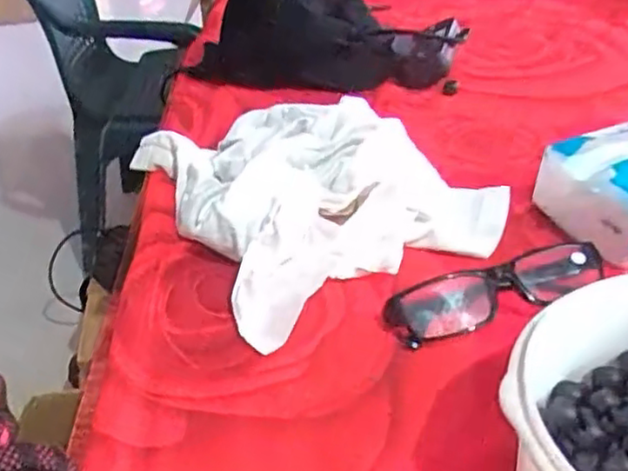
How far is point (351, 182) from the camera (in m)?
0.486
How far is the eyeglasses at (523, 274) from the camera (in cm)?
40.3
